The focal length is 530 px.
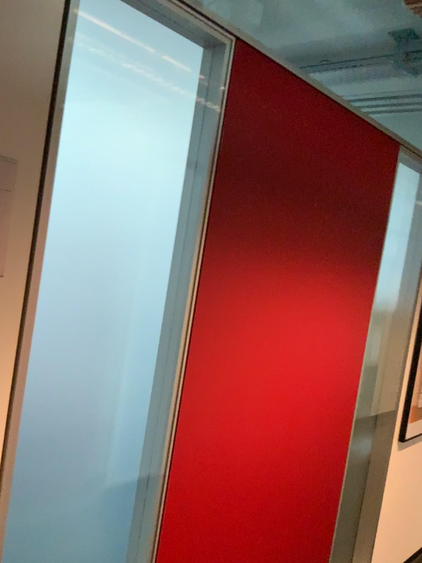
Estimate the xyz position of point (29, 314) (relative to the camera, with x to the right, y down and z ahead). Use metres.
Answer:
(-0.36, 0.07, 1.03)

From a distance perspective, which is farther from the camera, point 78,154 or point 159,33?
point 159,33

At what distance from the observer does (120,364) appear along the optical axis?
1365 mm

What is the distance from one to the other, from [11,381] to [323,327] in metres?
1.19

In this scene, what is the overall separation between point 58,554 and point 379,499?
179 cm

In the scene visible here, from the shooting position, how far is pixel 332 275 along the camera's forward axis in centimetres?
191

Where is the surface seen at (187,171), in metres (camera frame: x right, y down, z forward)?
(-0.06, -0.29, 1.40)

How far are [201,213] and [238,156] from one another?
20cm

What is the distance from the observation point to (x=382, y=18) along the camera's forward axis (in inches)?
112

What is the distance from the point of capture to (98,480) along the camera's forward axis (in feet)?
4.47

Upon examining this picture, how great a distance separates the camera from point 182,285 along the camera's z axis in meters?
1.37

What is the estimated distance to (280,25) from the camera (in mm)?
3087

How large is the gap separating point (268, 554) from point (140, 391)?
874 millimetres

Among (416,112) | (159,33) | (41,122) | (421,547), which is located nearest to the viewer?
(41,122)

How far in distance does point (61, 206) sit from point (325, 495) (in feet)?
5.26

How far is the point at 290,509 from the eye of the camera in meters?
1.93

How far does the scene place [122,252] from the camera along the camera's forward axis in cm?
131

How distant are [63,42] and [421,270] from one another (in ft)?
6.57

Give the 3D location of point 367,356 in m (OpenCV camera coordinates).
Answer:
(0.75, 0.36, 2.54)

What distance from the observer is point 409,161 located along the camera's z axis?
249 centimetres

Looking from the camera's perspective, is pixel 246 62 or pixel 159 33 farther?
pixel 246 62

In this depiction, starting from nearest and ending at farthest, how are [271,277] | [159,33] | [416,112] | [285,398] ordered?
[159,33] → [271,277] → [285,398] → [416,112]
